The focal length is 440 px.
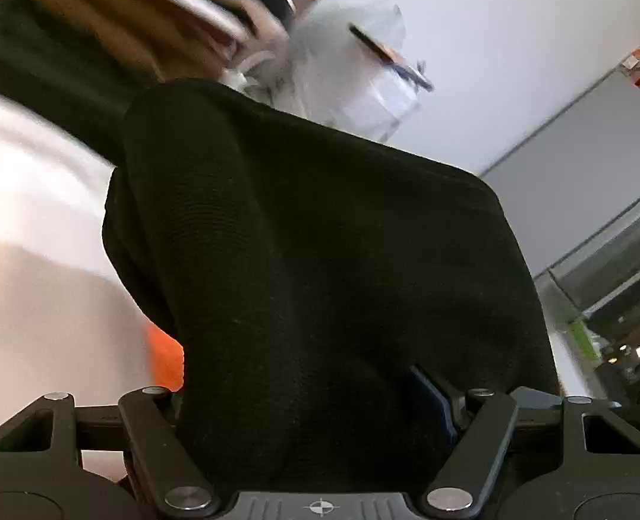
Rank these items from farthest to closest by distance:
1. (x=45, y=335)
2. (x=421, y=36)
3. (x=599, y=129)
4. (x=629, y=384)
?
(x=629, y=384)
(x=599, y=129)
(x=421, y=36)
(x=45, y=335)

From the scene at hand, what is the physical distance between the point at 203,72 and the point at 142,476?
1.173 feet

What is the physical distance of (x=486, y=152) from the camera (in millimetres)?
1578

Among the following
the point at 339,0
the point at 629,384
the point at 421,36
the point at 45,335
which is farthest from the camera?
the point at 629,384

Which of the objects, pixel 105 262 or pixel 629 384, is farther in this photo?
pixel 629 384

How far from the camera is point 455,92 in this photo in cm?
132.8

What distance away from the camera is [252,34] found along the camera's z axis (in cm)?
33.5

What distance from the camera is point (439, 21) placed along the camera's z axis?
1105mm

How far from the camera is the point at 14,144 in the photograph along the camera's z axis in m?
0.272

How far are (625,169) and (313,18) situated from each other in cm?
112.5

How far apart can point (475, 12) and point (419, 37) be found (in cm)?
19.1

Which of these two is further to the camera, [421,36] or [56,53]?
[421,36]

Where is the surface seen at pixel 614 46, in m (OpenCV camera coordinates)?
(1.085, -0.790, 1.248)

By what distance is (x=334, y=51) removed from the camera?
90.9 cm

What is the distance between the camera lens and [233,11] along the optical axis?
12.43 inches

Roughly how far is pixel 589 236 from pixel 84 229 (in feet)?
4.822

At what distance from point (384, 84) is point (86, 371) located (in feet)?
2.456

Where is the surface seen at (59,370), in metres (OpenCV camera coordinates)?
(-0.164, 0.069, 0.241)

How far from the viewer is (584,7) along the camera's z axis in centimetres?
110.7

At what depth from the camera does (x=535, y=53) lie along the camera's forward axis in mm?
1245

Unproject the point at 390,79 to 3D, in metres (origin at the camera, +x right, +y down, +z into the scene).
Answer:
(0.137, -0.351, 0.813)

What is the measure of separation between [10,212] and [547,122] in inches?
67.97

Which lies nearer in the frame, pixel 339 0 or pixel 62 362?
pixel 62 362
